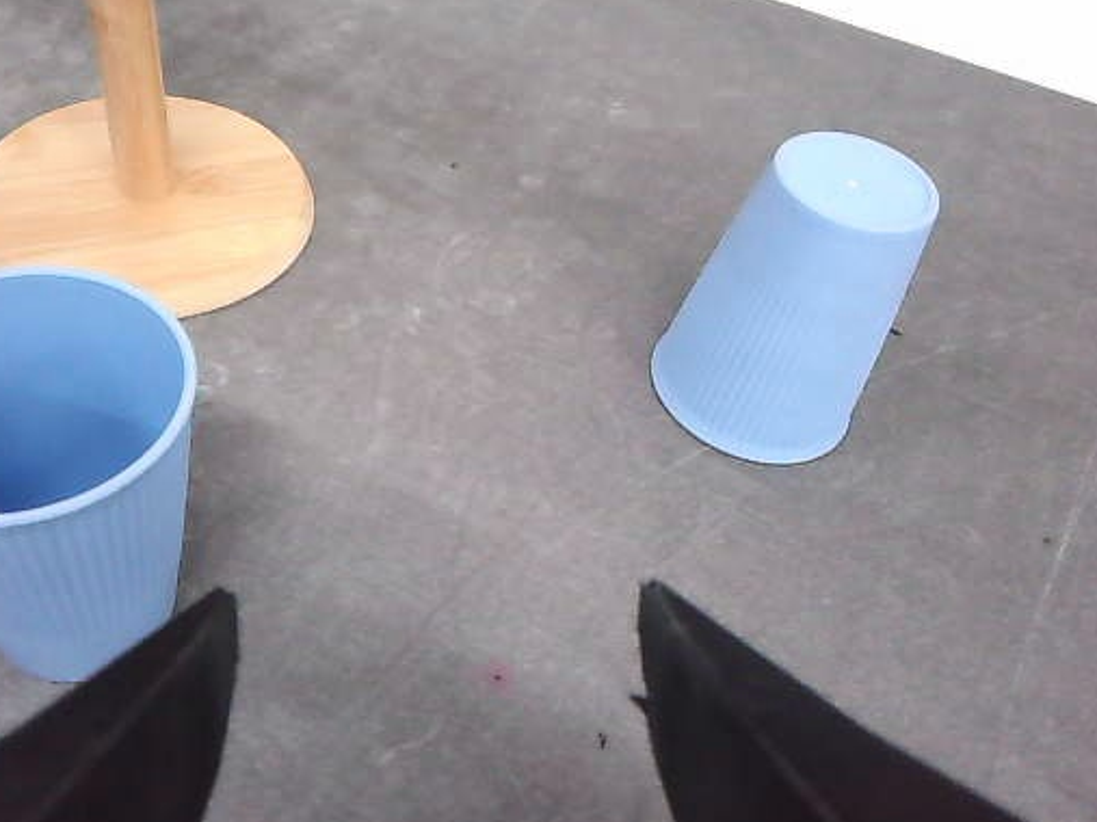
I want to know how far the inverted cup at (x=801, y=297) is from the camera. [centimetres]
33.7
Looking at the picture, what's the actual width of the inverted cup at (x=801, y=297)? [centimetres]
6.8
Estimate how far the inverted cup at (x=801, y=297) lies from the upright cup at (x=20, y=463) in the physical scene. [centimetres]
26.1
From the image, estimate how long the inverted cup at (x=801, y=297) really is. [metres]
0.127
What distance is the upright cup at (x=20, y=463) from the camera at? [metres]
0.302
